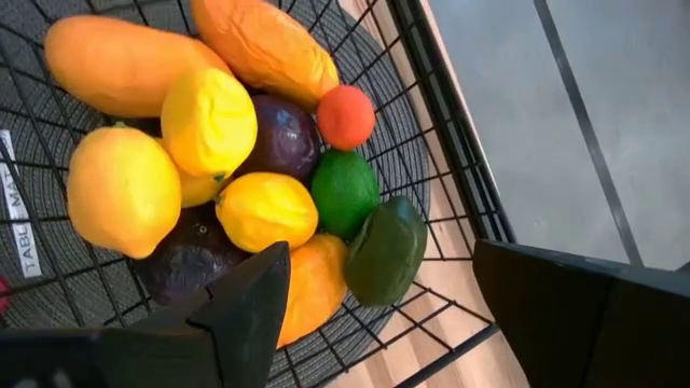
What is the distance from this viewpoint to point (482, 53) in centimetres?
143.6

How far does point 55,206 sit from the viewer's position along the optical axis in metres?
0.236

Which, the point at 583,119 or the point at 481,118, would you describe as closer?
the point at 481,118

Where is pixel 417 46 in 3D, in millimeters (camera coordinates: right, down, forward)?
(60, -136, 320)

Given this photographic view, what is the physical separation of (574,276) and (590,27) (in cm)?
209.9

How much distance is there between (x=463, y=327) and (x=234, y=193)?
0.802 ft

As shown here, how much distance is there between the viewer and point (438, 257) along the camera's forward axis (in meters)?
0.323

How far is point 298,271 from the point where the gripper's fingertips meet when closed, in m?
0.132

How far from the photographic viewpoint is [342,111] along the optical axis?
0.790ft

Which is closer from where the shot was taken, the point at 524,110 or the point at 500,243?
the point at 500,243

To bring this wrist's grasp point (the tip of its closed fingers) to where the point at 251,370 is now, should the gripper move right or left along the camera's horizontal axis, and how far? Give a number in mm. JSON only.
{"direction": "left", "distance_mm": 32}

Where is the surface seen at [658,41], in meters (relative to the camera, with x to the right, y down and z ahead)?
(1.594, -0.802, 1.808)

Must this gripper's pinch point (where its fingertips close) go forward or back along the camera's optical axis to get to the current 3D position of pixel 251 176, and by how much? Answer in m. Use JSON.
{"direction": "forward", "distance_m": 0.108}

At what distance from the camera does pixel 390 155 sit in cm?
31.4

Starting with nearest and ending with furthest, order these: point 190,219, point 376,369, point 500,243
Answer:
point 500,243
point 190,219
point 376,369

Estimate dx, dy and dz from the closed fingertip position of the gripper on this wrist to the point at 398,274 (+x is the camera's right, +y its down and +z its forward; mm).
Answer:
(19, 32, 114)

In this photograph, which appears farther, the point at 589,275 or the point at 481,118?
the point at 481,118

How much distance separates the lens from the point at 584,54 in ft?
5.348

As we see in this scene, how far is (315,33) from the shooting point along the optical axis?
30.4 centimetres

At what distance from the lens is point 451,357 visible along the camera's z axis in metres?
0.176

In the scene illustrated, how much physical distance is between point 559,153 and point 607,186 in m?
0.318

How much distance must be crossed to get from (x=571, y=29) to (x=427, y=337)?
1855mm

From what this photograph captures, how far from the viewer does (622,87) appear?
169.3cm

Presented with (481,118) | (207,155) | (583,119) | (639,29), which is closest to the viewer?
(207,155)

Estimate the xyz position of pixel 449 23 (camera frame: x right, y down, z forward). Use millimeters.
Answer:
(390, -692, 1398)

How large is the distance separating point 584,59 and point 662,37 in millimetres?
605

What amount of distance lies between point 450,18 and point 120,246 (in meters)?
1.521
